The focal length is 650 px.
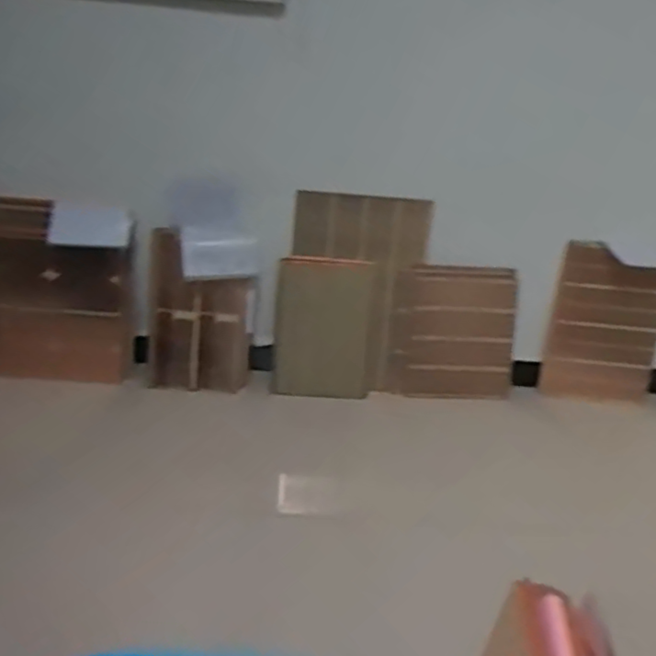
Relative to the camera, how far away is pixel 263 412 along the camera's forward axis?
189.1 cm

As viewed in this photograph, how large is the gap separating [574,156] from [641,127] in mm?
182

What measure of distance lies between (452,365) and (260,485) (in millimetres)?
690

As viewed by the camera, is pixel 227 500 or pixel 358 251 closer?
pixel 358 251

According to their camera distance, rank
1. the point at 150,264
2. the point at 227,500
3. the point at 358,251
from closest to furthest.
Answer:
the point at 150,264 < the point at 358,251 < the point at 227,500

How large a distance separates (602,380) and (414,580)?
799mm

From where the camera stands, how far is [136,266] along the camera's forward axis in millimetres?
1608

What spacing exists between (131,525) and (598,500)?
1435 mm

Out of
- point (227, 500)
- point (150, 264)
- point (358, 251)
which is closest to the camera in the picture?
point (150, 264)

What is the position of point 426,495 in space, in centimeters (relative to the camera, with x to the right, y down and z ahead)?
(29.6, 50.3, 195.9)

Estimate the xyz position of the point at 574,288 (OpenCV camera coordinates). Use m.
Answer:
(0.705, -0.114, 1.865)

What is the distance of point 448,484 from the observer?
76.85 inches

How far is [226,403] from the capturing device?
186.2cm

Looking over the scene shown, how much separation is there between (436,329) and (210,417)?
0.699 metres

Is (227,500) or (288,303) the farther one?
(227,500)

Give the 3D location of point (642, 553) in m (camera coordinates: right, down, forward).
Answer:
(0.841, 0.603, 1.744)

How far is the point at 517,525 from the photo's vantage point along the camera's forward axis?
1.887 metres

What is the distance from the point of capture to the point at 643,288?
6.095 feet

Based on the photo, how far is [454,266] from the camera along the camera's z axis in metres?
1.856

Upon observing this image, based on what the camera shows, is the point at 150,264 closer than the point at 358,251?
Yes

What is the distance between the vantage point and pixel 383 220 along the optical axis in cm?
175.1

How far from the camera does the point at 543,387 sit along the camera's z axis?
1935mm

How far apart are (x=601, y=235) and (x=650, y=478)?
2.255 ft
